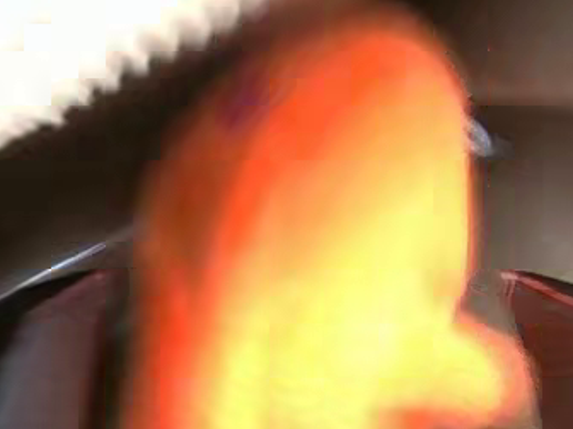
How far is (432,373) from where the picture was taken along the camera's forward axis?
0.09m

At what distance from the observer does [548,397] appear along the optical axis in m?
0.10

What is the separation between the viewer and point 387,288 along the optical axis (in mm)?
97

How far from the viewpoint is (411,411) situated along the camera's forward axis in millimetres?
91

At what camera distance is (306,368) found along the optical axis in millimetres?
93

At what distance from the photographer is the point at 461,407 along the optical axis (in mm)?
90

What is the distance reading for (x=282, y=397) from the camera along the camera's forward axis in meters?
0.09

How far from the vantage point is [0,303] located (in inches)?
3.19

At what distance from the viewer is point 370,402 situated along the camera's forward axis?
0.09m
